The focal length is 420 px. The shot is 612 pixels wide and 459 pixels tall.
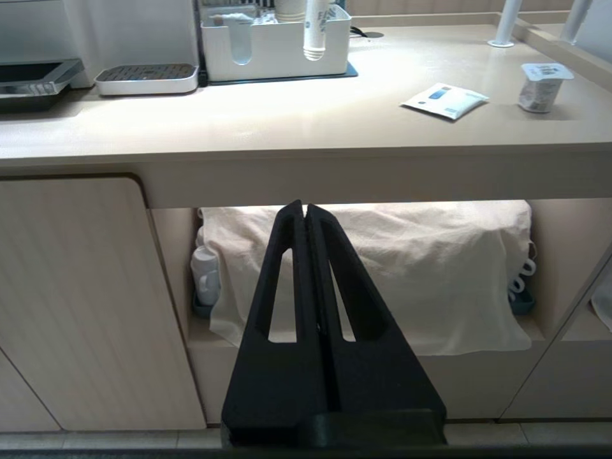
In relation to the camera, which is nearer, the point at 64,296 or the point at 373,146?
the point at 373,146

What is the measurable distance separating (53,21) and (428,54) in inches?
30.19

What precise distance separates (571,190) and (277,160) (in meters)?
0.467

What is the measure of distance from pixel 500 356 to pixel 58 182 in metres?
0.983

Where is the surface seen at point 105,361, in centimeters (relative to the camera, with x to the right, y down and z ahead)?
(-45.9, 30.3, 90.0)

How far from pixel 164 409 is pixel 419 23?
124.3 centimetres

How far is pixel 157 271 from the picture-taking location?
723mm

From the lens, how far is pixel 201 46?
2.642 feet

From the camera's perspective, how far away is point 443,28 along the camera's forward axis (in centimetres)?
113.5

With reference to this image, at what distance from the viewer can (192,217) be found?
0.959m

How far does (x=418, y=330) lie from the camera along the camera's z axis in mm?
954

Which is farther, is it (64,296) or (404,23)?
(404,23)

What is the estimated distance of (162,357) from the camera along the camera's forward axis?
2.949ft

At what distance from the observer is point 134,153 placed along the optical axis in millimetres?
583

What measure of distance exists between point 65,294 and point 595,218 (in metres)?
1.011

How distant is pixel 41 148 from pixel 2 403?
81.5cm

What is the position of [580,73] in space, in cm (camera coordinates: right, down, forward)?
(53.3, -30.5, 86.0)

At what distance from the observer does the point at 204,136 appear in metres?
0.631

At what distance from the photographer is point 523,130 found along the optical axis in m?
0.661

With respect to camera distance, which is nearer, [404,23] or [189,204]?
[189,204]

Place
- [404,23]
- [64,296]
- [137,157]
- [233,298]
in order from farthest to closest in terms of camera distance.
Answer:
[404,23] → [233,298] → [64,296] → [137,157]

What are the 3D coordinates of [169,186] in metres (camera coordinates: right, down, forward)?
(-0.211, -0.066, 0.621)

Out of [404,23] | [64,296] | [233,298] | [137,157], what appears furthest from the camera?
[404,23]
